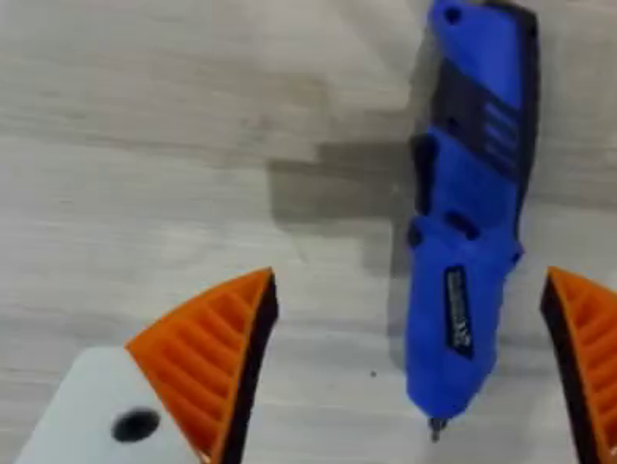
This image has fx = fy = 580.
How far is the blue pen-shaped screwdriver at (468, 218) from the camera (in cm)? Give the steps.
Actual size ≈ 4.9 cm
Endpoints: (414, 212), (519, 225)
Size in the image = √((519 - 414)² + (225 - 212)²) = 106 px
Depth = focal length × actual size / size in the image = 580 × 4.9 / 106 = 26.8 cm
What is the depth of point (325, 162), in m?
0.284
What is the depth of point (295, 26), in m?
0.256
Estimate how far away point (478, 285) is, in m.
0.273
